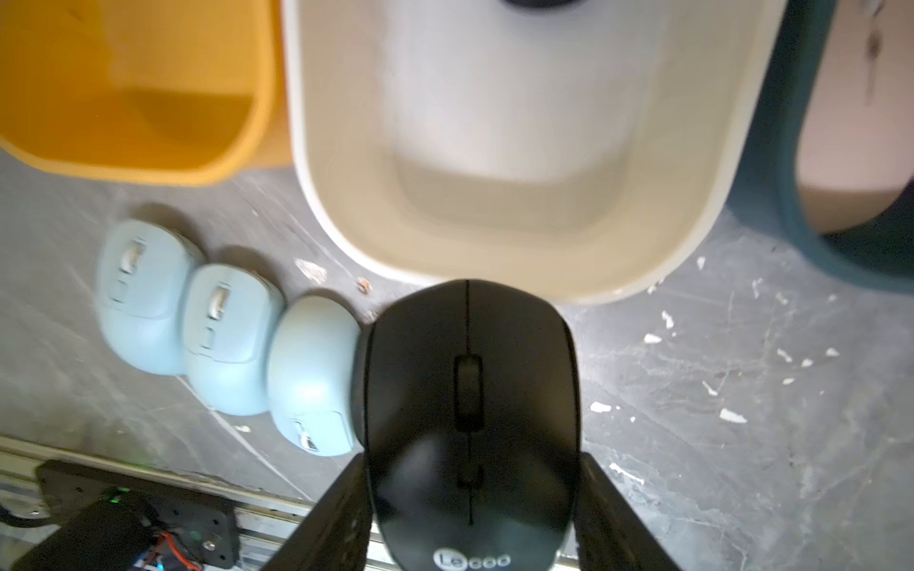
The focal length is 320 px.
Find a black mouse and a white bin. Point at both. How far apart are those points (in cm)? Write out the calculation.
Black mouse: pixel (471, 438), depth ≈ 7.0 cm
White bin: pixel (515, 147), depth ≈ 17.2 cm
Offset across the image ≈ 10.4 cm
Depth offset = 17.2 - 7.0 = 10.2 cm
Straight-line distance = √(offset across the image² + depth offset²) = √(10.4² + 10.2²) = 14.6 cm
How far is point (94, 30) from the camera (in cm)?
18.7
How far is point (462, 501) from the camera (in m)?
0.070
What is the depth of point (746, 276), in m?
0.174
